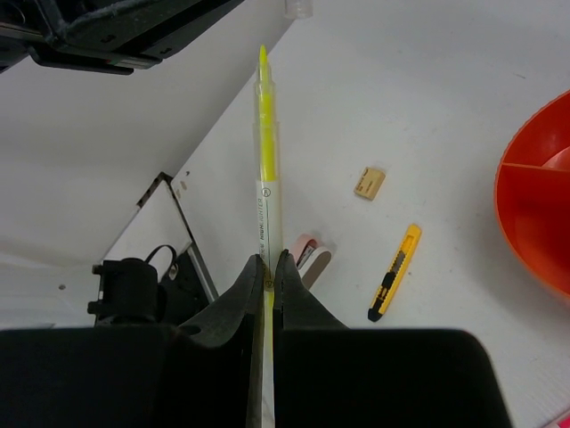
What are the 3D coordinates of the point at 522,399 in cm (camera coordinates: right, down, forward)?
(17.2, 13.4, 25.4)

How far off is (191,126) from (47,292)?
406 millimetres

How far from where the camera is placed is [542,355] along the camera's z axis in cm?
25.5

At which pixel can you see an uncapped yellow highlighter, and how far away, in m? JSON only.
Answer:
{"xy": [264, 160], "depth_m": 0.131}

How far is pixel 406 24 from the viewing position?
0.440 meters

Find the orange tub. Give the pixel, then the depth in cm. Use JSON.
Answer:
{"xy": [534, 224], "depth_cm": 26.6}

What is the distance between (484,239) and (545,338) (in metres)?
0.087

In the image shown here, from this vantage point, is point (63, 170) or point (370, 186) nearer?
point (370, 186)

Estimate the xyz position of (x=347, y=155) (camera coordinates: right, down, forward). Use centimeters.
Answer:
(7.5, -7.5, 43.1)

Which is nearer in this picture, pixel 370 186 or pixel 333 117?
pixel 370 186

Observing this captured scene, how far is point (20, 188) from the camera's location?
23.94 inches

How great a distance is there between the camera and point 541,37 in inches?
12.99

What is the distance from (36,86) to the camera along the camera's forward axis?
0.529 meters

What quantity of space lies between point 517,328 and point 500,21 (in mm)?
307

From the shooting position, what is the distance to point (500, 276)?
0.288 meters

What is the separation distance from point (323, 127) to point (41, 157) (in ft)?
1.587

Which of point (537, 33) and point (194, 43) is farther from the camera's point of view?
point (194, 43)

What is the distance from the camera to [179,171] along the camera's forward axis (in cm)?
67.9

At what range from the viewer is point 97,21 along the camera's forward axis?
0.356ft
